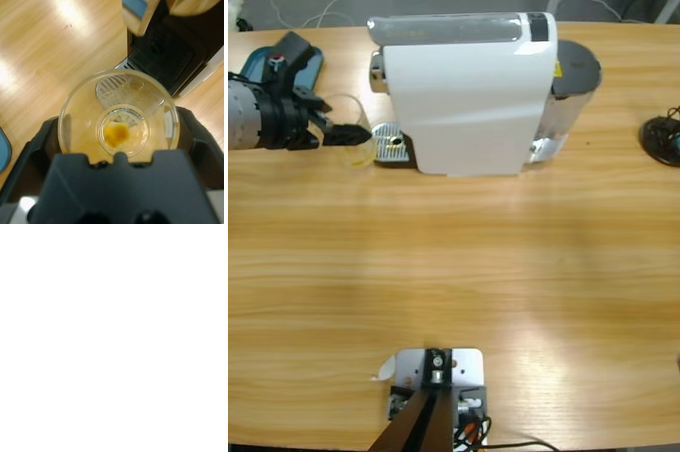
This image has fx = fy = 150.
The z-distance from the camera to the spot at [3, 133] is 22.5 cm.
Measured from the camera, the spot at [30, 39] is 26.7 cm away.
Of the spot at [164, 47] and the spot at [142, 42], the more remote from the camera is the spot at [142, 42].
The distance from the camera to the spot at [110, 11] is 26.5 cm.
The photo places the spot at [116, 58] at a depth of 24.3 cm.
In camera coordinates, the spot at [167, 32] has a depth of 11.8 cm.
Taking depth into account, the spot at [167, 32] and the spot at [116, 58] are 13.2 cm apart.
